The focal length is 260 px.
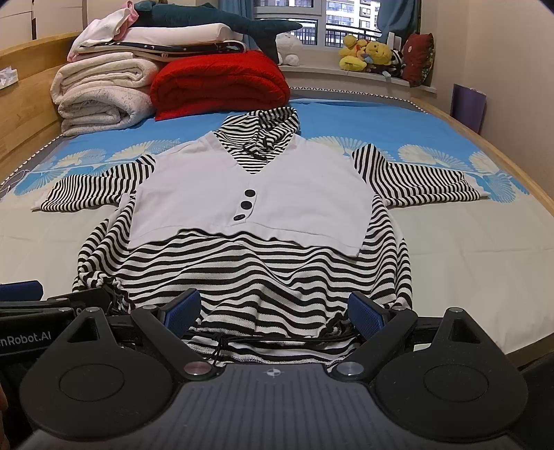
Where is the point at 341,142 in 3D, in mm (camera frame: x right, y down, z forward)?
(201, -277, 733)

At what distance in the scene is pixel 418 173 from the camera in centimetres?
55.6

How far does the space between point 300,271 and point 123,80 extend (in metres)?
1.145

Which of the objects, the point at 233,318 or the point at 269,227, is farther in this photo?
the point at 269,227

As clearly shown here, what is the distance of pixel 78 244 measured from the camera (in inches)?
15.52

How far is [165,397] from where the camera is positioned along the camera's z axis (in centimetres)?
4.4

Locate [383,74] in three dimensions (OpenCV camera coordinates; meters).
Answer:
(0.680, -0.996, 1.294)

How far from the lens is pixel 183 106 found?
958mm

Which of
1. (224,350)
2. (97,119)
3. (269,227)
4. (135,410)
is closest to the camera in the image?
(135,410)

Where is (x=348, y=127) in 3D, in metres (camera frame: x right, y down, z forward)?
(0.263, -0.382, 0.851)

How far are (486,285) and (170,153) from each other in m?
0.786

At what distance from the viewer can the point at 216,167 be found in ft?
1.940

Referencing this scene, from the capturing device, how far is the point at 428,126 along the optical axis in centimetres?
93.1

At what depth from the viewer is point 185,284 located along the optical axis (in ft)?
1.035

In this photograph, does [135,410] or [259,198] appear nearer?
[135,410]

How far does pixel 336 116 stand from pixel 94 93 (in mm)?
1076

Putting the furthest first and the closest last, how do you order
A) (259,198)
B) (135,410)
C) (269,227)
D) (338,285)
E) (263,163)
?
1. (263,163)
2. (259,198)
3. (269,227)
4. (338,285)
5. (135,410)

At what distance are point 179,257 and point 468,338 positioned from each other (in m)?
0.361

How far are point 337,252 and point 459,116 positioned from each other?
1.398 meters

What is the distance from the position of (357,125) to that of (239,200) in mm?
647

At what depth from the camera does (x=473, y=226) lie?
1.406 feet

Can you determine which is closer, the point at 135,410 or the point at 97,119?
the point at 135,410

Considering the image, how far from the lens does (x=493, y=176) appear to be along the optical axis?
0.605 meters
